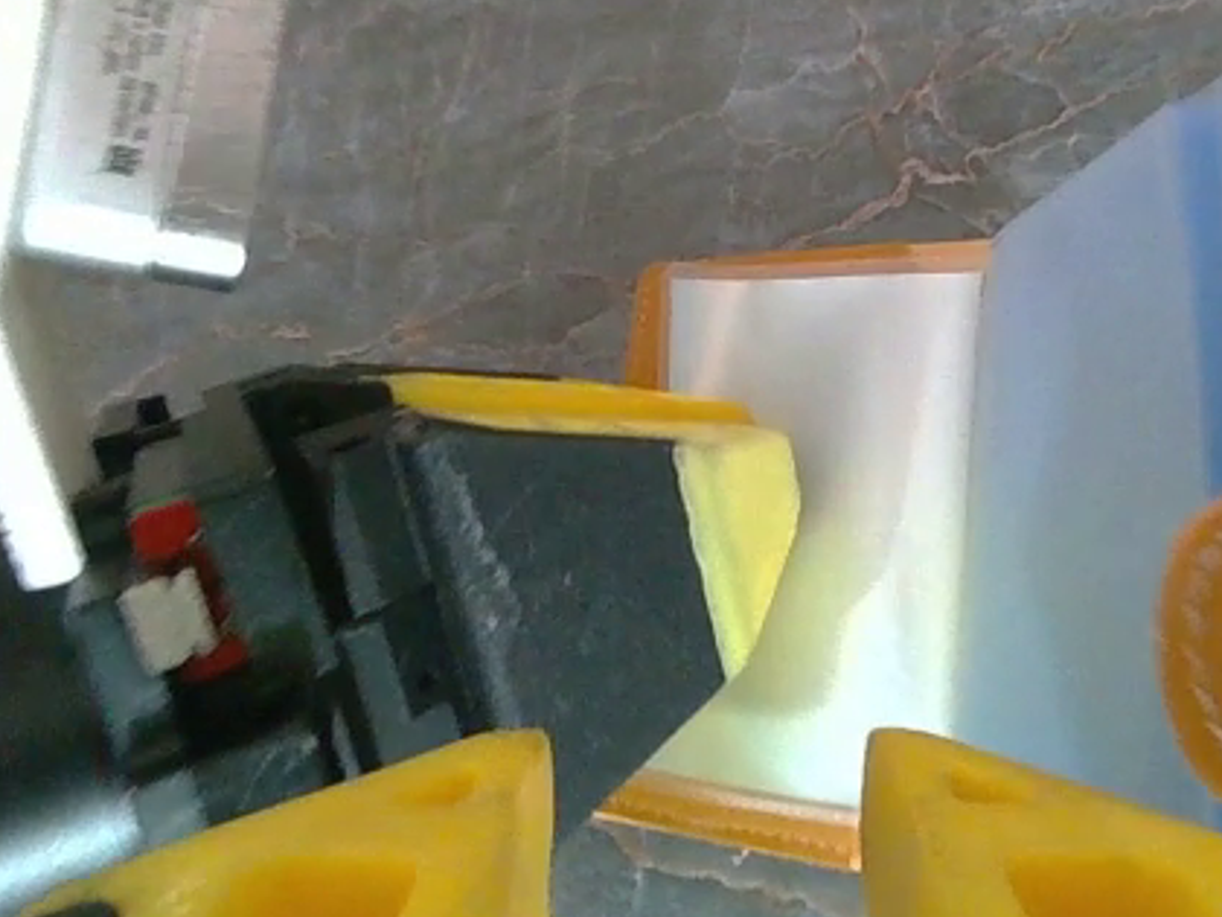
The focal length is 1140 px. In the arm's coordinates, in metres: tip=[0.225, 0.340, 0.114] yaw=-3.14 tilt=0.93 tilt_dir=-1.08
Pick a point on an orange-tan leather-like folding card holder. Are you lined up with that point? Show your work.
Orange-tan leather-like folding card holder: at (1048, 516)
Going straight down, the gripper lands at: (1049, 770)
Offset right in the image ≈ 0.011 m
Offset up in the image ≈ 0.033 m
Image right, in the arm's axes = (cos(yaw), sin(yaw)) = (cos(-3.14), sin(-3.14)) = (-1.000, -0.002)
Image up, in the arm's axes = (-sin(yaw), cos(yaw)) = (0.002, -1.000)
Move = offset right × image right + offset up × image up = 0.011 × (-1.000, -0.002) + 0.033 × (0.002, -1.000) = (-0.011, -0.033) m
Target = tip + move = (0.225, 0.340) + (-0.011, -0.033) = (0.214, 0.307) m
Distance to move = √((-0.011)² + (-0.033)²) = 0.035 m
Lined up (within 0.02 m)? 0.035 ≥ 0.02, so no
